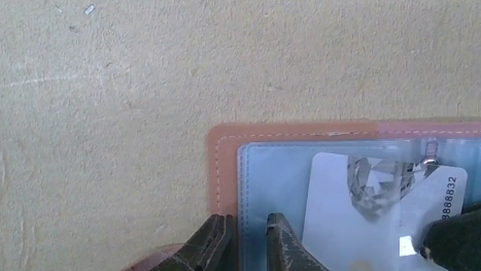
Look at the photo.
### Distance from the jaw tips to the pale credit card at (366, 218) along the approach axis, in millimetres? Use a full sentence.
Along the tool axis, the pale credit card at (366, 218) sits beyond the tool tip by 6 mm.

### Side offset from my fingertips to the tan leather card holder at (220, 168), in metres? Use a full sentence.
For the fingers to line up with the tan leather card holder at (220, 168), the hand should shift 0.01 m to the left.

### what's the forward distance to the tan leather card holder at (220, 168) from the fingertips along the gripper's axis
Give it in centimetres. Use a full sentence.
Measured along the approach axis, the fingertips are short of the tan leather card holder at (220, 168) by 2 cm.

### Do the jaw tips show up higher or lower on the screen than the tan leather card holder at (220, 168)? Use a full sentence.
In the picture, the jaw tips appear lower than the tan leather card holder at (220, 168).

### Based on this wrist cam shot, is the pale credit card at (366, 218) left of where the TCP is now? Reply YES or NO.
NO

